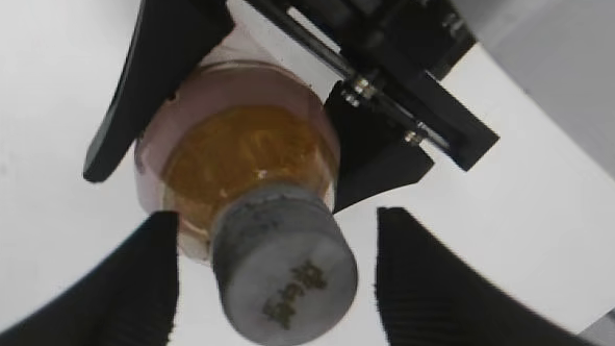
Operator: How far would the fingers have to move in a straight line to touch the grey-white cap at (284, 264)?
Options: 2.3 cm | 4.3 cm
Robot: 2.3 cm
